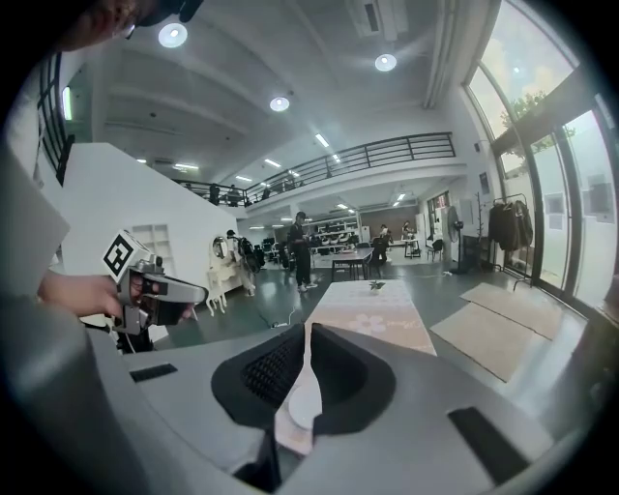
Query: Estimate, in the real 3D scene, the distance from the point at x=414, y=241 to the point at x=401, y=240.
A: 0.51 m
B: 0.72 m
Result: A: 0.51 m
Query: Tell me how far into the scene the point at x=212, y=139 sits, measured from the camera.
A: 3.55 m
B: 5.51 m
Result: A: 3.55 m
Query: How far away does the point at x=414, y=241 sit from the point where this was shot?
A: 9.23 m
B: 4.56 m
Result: B: 4.56 m
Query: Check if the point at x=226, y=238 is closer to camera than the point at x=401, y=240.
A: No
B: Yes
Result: B: Yes
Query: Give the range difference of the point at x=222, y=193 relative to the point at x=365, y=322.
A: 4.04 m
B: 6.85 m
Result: A: 4.04 m
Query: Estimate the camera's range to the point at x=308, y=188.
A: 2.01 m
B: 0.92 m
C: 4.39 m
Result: C: 4.39 m
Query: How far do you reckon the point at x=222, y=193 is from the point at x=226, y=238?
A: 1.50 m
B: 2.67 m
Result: B: 2.67 m
